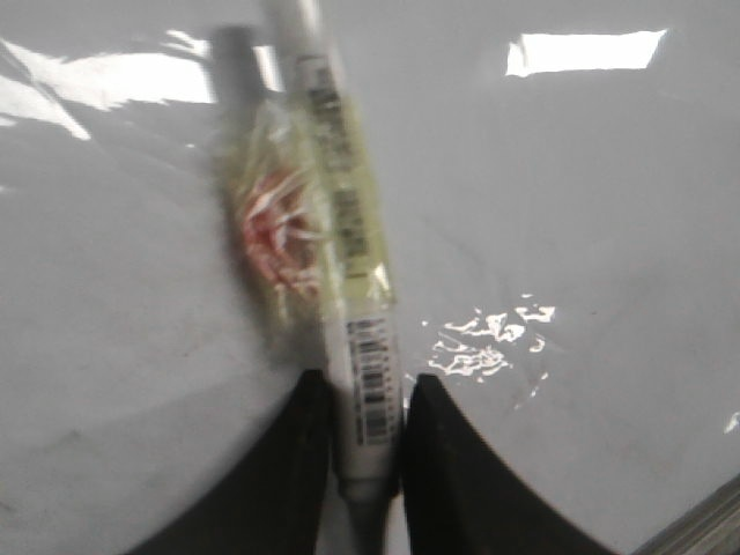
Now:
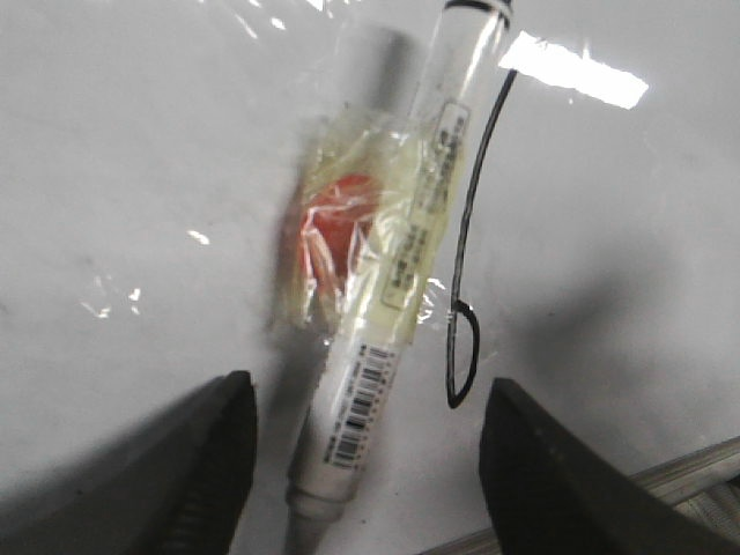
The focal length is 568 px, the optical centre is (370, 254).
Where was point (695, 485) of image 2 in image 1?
out of view
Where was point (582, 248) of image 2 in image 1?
[604, 233]
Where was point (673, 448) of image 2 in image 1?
out of view
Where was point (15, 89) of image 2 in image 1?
out of view
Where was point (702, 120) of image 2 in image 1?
[685, 62]
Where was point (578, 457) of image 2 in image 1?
on the gripper
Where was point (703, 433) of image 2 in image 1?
out of view
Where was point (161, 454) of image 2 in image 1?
on the gripper
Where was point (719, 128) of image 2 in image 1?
[708, 62]
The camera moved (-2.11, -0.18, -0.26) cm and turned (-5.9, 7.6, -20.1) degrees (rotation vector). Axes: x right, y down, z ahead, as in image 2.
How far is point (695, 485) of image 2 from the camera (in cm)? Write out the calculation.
Same point in image 1: out of view, so can't triangulate
Depth by eye ≈ 26.3 cm
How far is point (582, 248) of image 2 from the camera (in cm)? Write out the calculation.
Same point in image 1: (604, 233)
Lens distortion: small
Without the rotation = (604, 233) rotated by (5.9, -7.6, 20.1) degrees = (525, 243)
Parallax in x = 525 − 582 = -57 px
Pixels from centre = 525 − 370 = 155 px
Depth = (focal length × move right − pixels from centre × move ahead) / parallax = (568 × (-2.11) − 155 × (-0.26)) / (-57) = (-1198.48 − (-40.3)) / (-57) = -1158.18 / (-57) = 20.3 cm
